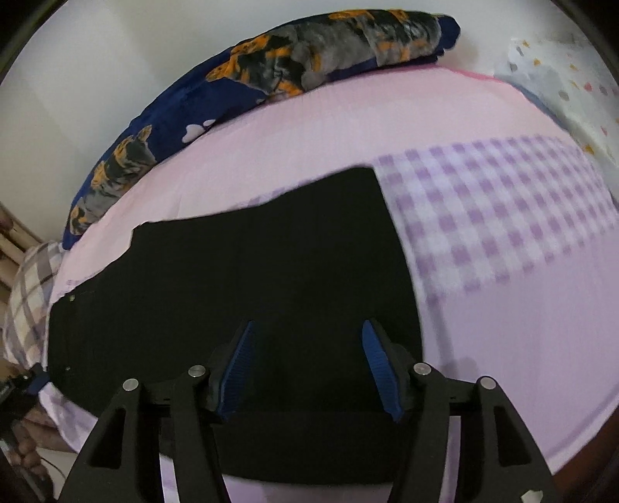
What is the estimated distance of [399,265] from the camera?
136mm

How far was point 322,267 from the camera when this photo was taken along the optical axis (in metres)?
0.150

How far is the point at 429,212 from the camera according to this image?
15.2 centimetres

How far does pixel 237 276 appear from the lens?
0.170 m

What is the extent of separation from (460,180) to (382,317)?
0.429ft

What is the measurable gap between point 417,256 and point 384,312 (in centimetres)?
4.4

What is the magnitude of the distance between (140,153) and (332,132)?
37.4 centimetres

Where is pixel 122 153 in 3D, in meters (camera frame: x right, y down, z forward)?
(-0.375, -0.219, 0.336)

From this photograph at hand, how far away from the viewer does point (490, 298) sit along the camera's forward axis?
0.111 metres

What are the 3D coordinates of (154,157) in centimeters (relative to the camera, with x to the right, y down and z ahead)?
(-30.3, -20.7, 36.7)

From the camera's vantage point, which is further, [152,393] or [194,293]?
[194,293]

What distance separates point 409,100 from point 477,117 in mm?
92

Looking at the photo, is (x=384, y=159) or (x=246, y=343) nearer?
(x=246, y=343)

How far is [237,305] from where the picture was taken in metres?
0.158

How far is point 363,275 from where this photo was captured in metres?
0.140

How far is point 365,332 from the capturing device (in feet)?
0.377

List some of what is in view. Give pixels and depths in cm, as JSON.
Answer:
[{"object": "dark blue patterned blanket", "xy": [271, 69], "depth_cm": 27.9}]

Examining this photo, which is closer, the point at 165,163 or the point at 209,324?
the point at 209,324
